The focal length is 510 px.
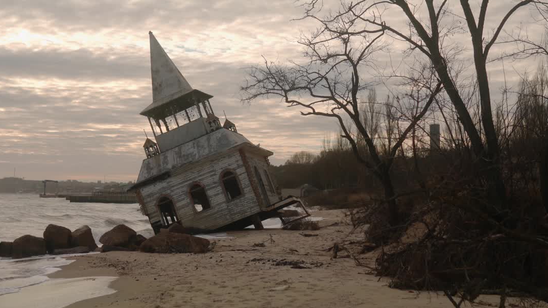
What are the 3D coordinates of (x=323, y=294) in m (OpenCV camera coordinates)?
(0.74, 2.12, 7.75)

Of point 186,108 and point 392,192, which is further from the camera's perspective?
point 186,108

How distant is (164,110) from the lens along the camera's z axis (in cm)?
2605

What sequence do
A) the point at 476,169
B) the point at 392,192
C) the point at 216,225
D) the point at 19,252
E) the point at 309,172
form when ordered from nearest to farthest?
the point at 476,169, the point at 392,192, the point at 19,252, the point at 216,225, the point at 309,172

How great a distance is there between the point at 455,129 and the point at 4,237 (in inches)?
946

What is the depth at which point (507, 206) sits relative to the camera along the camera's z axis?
7.90 metres

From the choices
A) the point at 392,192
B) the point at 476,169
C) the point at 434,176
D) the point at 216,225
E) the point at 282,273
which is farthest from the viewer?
the point at 216,225

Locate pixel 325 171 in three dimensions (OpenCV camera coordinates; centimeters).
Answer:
(590, 198, 5848)

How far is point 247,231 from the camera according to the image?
24119mm

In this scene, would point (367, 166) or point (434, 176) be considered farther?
point (367, 166)

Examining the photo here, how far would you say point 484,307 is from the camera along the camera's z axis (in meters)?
6.49

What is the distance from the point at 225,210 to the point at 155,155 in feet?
15.8

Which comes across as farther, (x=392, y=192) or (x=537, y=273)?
(x=392, y=192)

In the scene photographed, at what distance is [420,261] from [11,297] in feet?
26.0

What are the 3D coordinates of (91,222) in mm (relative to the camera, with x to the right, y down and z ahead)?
(-14191, 5346, 39816)

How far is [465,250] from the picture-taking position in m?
5.30

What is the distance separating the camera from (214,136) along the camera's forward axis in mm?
24323

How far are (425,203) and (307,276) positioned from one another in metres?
3.01

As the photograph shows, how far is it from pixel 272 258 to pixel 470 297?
27.1 feet

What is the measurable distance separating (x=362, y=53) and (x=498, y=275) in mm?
8206

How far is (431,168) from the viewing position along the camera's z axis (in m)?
10.6

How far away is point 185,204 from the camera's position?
24.2m

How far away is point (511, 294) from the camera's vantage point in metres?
6.82
